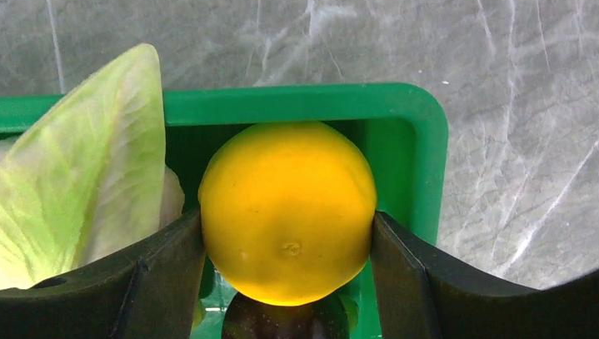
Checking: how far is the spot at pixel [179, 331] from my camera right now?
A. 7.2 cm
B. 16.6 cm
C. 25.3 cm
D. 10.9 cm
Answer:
D
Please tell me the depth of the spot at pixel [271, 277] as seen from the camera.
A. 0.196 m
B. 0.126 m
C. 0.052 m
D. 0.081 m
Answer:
B
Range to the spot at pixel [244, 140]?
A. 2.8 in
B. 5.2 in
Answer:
B
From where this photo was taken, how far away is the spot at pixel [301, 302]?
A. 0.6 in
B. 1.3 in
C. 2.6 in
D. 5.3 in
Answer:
D
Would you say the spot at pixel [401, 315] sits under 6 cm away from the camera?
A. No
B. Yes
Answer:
A
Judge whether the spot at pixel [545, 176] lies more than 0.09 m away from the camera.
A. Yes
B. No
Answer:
A
